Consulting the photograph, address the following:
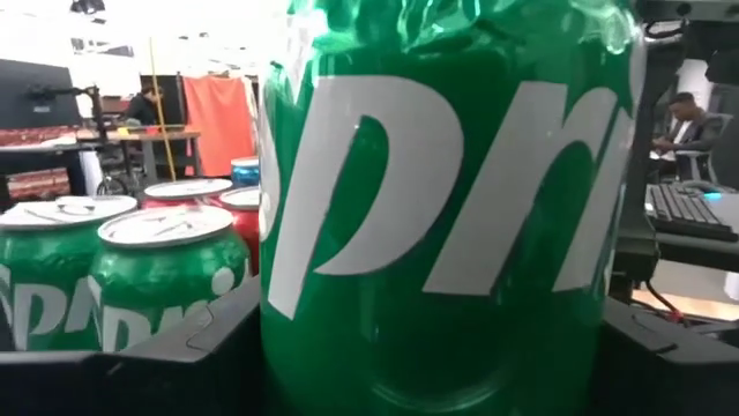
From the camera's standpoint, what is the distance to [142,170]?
3600 millimetres

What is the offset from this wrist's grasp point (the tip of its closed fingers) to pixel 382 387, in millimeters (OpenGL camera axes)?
(-8, -10, 48)

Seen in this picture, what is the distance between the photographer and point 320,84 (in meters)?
0.06

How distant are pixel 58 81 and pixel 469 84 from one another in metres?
3.39

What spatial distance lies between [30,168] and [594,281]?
3283 millimetres

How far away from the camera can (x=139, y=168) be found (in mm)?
3592

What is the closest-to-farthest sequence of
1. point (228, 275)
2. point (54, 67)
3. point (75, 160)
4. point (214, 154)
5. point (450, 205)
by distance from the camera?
point (450, 205)
point (228, 275)
point (54, 67)
point (75, 160)
point (214, 154)

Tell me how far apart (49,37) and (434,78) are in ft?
18.64

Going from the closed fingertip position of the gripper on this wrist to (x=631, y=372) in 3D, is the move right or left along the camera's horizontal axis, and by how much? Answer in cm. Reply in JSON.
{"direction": "right", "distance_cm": 3.4}

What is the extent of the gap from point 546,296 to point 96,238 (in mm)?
190

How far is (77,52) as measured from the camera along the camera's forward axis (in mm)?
4205

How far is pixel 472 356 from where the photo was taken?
0.197ft

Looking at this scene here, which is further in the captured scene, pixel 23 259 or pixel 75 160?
pixel 75 160

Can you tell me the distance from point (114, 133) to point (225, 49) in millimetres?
2159

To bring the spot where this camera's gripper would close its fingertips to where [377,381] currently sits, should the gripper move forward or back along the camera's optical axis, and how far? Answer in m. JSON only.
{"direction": "back", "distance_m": 0.048}

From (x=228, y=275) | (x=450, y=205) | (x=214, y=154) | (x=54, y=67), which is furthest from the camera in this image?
(x=214, y=154)

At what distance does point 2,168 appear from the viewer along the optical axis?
7.445 feet

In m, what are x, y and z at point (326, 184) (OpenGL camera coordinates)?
(-0.007, 0.004, -0.059)

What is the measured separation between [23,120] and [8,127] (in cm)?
10.1

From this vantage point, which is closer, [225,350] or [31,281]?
[225,350]

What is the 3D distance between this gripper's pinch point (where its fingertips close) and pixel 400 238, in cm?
5.5

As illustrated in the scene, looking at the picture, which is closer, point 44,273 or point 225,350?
point 225,350

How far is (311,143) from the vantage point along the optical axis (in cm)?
5.9

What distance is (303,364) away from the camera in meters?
0.06

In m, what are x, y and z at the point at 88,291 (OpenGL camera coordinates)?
(-0.127, -0.036, -0.166)

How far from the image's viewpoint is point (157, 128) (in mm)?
3564

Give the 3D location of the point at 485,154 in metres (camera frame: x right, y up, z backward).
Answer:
(0.017, 0.008, -0.055)
